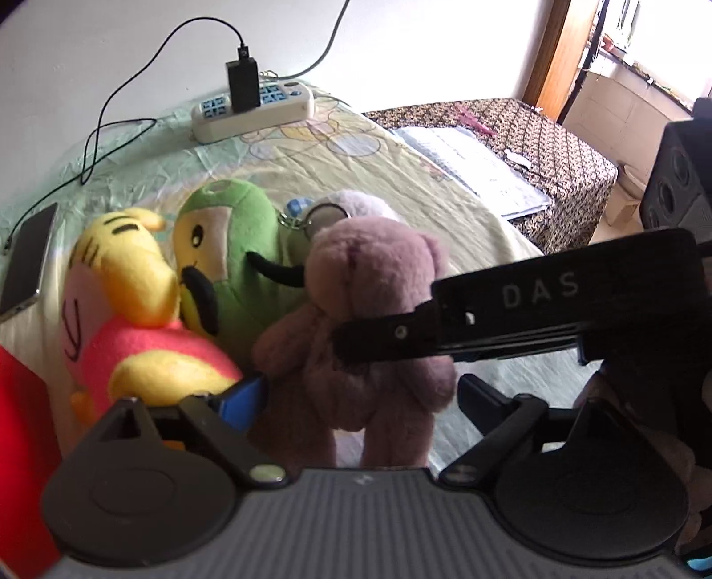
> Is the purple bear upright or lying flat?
The purple bear is upright.
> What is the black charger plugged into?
The white power strip
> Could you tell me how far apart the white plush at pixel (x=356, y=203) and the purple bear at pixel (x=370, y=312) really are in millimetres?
93 mm.
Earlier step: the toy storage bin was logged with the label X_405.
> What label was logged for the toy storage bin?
The toy storage bin was logged with the label X_405.
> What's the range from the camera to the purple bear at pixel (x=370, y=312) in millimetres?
129 mm.
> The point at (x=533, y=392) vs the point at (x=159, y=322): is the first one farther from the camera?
Yep.
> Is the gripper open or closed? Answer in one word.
Open
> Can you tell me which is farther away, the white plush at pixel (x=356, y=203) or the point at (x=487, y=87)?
The point at (x=487, y=87).
